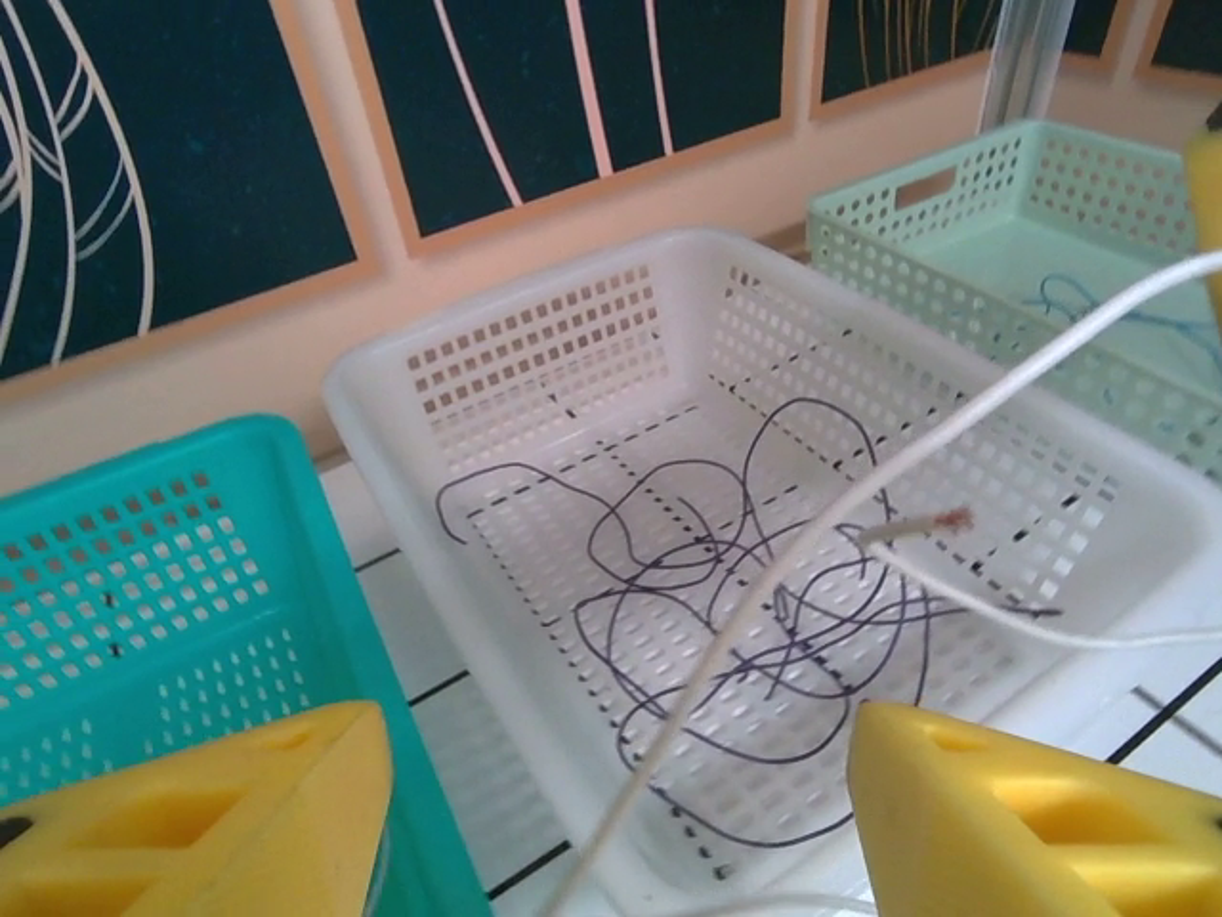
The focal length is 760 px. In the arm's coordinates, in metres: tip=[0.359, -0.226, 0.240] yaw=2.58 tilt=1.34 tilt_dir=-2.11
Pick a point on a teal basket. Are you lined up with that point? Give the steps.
Teal basket: at (184, 606)
Where the gripper would land if it went straight down: below the image
Gap right in the image: about -0.240 m
Gap up in the image: about 0.201 m
Image right, in the arm's axes = (cos(yaw), sin(yaw)) = (cos(2.58), sin(2.58)) = (-0.846, 0.533)
Image up, in the arm's axes = (-sin(yaw), cos(yaw)) = (-0.533, -0.846)
Move = gap right * image right + gap up * image up = -0.240 * (-0.846, 0.533) + 0.201 * (-0.533, -0.846) = (0.096, -0.298) m
Goal = tip + move = (0.359, -0.226) + (0.096, -0.298) = (0.455, -0.524) m
Length of the move = sqrt(0.096^2 + (-0.298)^2) = 0.313 m
Lined up (within 0.02 m)? 0.313 >= 0.02, so no
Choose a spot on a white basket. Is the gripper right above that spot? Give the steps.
White basket: at (634, 358)
Where the gripper would land if it went straight down: below the image
Gap right in the image: about -0.001 m
Gap up in the image: about 0.381 m
Image right, in the arm's axes = (cos(yaw), sin(yaw)) = (cos(2.58), sin(2.58)) = (-0.846, 0.533)
Image up, in the arm's axes = (-sin(yaw), cos(yaw)) = (-0.533, -0.846)
Move = gap right * image right + gap up * image up = -0.001 * (-0.846, 0.533) + 0.381 * (-0.533, -0.846) = (-0.202, -0.323) m
Goal = tip + move = (0.359, -0.226) + (-0.202, -0.323) = (0.157, -0.549) m
Length of the move = sqrt((-0.202)^2 + (-0.323)^2) = 0.381 m
Lined up (within 0.02 m)? 0.381 >= 0.02, so no
